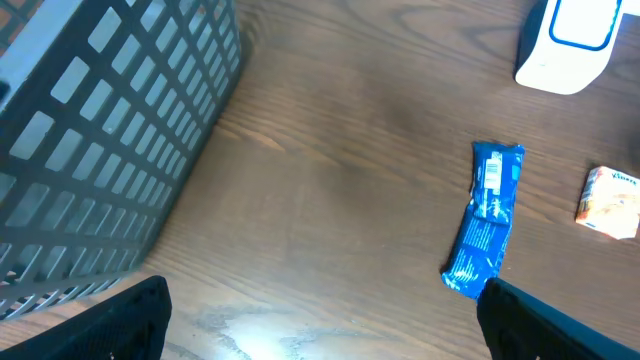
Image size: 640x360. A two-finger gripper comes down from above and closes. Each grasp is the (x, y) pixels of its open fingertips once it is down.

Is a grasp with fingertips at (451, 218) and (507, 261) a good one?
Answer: Yes

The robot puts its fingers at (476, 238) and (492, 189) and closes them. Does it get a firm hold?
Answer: No

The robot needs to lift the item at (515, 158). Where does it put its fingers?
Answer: [[455, 201], [516, 231]]

